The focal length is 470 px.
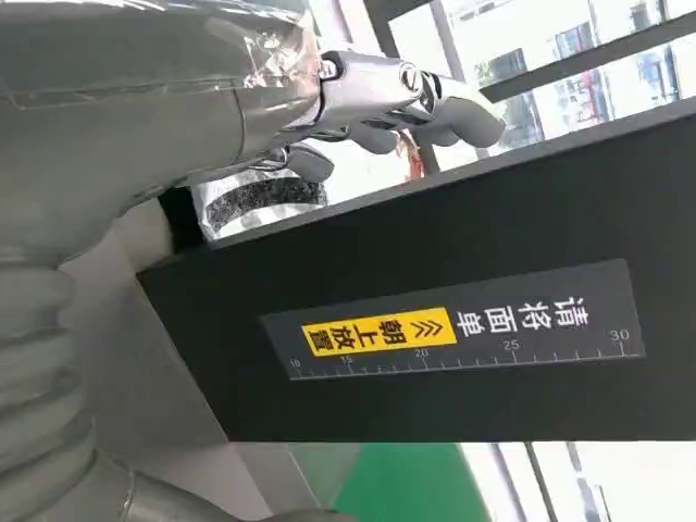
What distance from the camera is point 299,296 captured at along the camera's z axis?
26.0cm

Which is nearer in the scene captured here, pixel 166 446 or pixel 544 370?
pixel 544 370

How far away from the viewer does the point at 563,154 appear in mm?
168

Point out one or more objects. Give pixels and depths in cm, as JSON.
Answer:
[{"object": "column", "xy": [534, 295], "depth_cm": 19.5}]

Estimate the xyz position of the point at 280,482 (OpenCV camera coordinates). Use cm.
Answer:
(-5.5, 18.2, 38.7)

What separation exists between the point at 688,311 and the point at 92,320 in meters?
0.31

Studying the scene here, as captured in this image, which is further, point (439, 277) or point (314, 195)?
point (314, 195)

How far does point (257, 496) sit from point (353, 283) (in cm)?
22.4

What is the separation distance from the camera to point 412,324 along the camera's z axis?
0.23m

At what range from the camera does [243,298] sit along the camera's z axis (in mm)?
282

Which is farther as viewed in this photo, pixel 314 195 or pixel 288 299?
pixel 314 195

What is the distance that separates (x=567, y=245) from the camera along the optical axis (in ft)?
0.59

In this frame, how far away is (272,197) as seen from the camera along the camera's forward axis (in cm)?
37.0

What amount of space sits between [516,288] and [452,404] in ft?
0.26

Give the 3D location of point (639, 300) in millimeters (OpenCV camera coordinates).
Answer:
(117, 16, 175)

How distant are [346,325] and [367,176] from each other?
23.8 centimetres

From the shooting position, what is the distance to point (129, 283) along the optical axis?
12.48 inches

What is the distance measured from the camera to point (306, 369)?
0.28 metres
